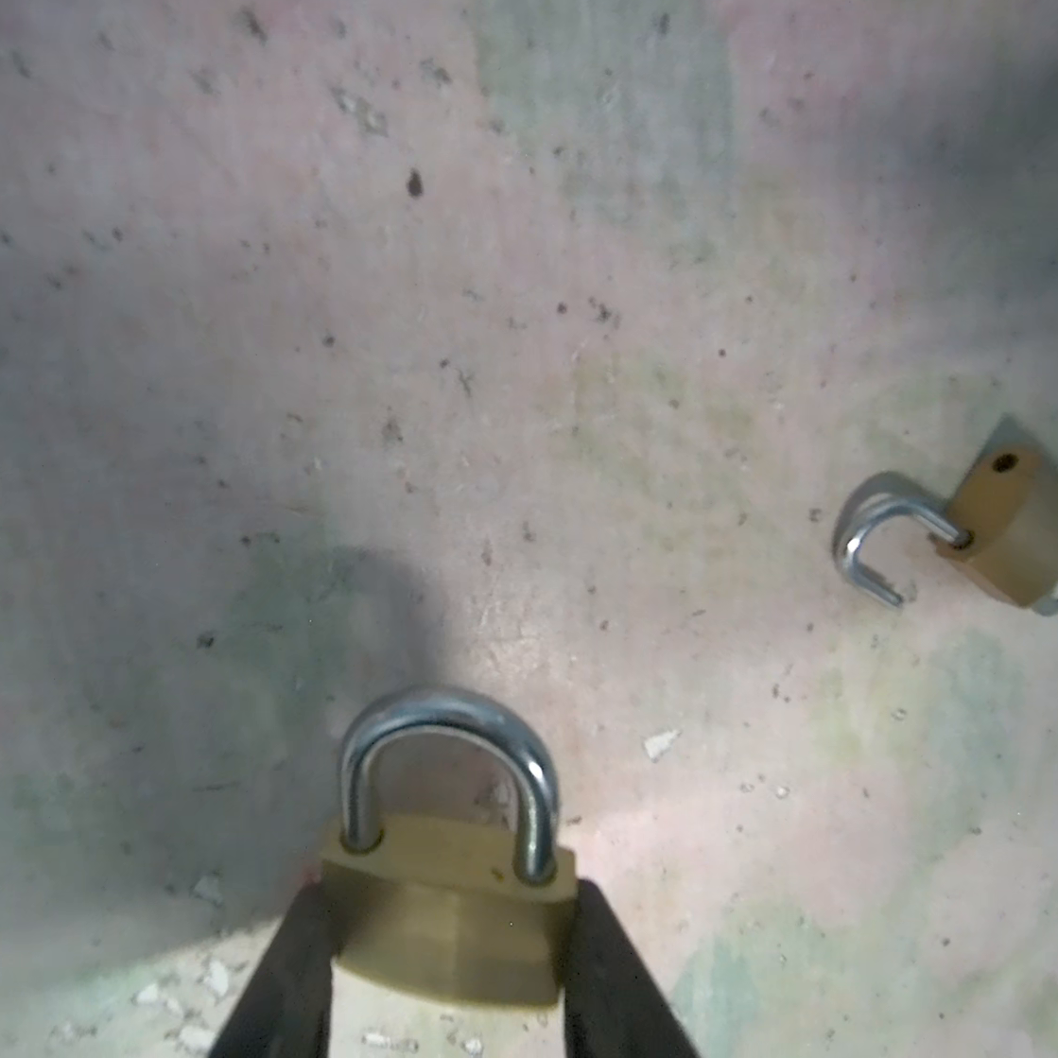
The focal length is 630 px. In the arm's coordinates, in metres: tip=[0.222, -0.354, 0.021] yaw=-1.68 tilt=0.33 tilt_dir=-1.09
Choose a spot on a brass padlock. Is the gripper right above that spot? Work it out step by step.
Brass padlock: at (451, 910)
Going straight down, the gripper lands at: (436, 913)
Error right in the image ~ 0.001 m
Error up in the image ~ 0.005 m
Image right, in the arm's axes = (cos(yaw), sin(yaw)) = (cos(-1.68), sin(-1.68)) = (-0.109, -0.994)
Image up, in the arm's axes = (-sin(yaw), cos(yaw)) = (0.994, -0.109)
Move = error right * image right + error up * image up = 0.001 * (-0.109, -0.994) + 0.005 * (0.994, -0.109) = (0.005, -0.002) m
Target = tip + move = (0.222, -0.354) + (0.005, -0.002) = (0.227, -0.356) m
Distance to move = sqrt(0.005**2 + (-0.002)**2) = 0.005 m
Lined up (within 0.02 m)? 0.005 < 0.02, so yes
